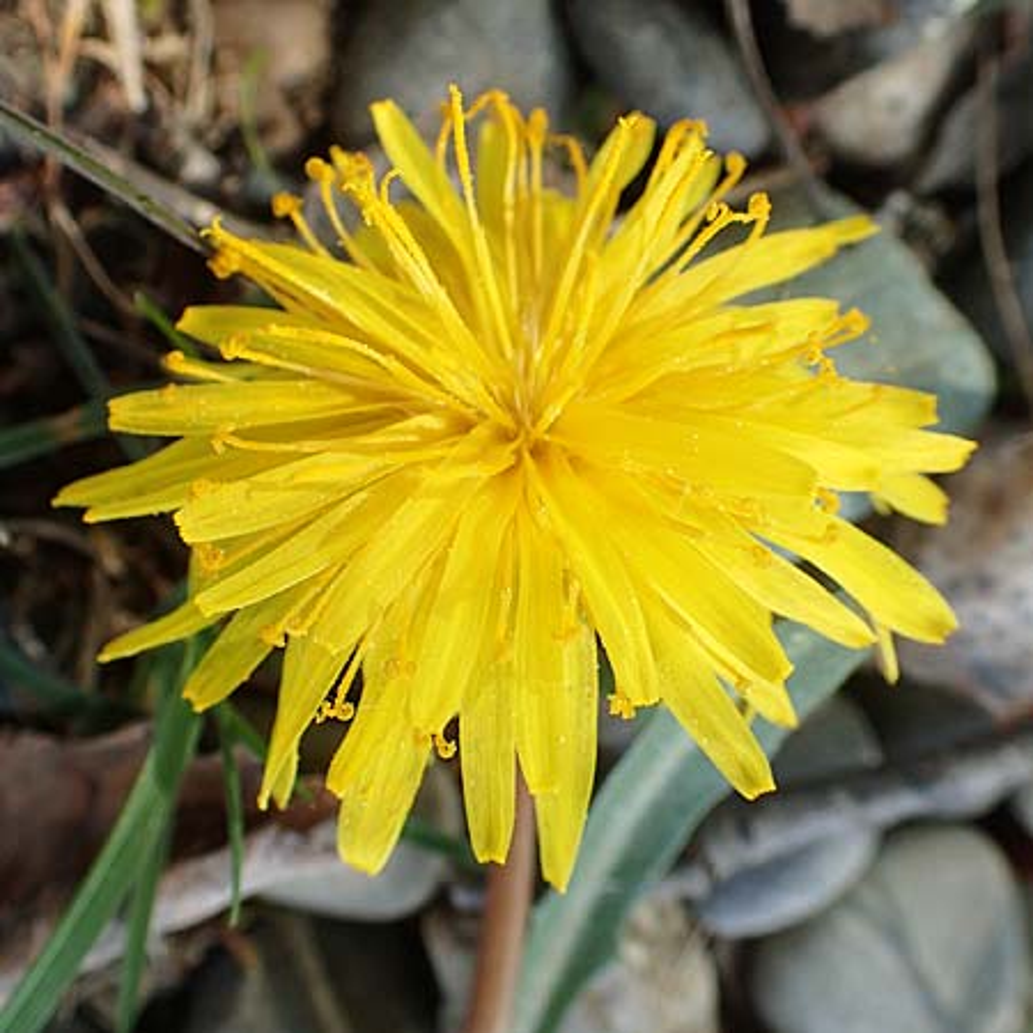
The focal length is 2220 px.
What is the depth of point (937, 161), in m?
0.114
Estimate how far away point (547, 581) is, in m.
0.078
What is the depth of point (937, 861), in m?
0.115
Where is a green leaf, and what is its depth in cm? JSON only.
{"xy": [232, 806], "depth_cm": 8.7}
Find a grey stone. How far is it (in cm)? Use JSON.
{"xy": [896, 317], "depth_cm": 10.4}
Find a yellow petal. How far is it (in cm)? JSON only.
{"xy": [568, 756], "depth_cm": 7.9}
